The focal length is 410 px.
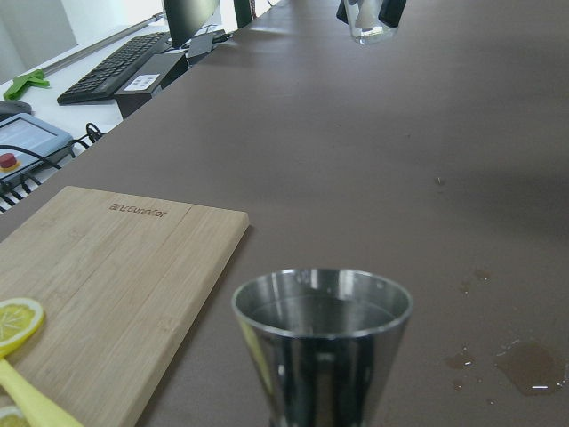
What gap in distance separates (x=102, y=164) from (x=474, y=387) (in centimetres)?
50.3

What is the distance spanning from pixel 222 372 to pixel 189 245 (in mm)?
130

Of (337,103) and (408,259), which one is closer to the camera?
(408,259)

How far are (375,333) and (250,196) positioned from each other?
383mm

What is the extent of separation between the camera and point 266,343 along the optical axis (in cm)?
10.4

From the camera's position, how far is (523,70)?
2.162 feet

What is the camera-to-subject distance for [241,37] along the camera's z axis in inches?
36.57

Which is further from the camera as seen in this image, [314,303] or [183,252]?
[183,252]

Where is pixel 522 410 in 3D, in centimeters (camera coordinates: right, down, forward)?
(15.5, 12.7, 26.9)

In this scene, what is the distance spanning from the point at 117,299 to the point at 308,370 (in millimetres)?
293

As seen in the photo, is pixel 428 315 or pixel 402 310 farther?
pixel 428 315

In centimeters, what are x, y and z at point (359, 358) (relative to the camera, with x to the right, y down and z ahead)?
(1.8, 3.5, 10.1)

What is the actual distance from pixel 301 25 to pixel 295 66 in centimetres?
25.3

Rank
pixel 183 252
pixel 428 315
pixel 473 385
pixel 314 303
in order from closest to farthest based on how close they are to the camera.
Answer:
pixel 314 303, pixel 473 385, pixel 428 315, pixel 183 252

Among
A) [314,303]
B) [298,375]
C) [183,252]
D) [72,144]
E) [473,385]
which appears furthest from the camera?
[72,144]

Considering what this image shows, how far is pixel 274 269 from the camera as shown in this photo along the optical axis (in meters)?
0.384

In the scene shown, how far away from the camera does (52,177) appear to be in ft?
1.781

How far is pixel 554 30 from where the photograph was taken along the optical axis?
2.577ft

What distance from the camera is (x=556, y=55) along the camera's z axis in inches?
27.34

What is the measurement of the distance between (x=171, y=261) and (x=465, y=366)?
0.257 meters

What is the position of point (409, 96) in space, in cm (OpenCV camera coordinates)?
(18.9, -18.2, 62.9)

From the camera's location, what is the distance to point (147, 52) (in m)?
1.114

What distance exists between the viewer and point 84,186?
1.714ft
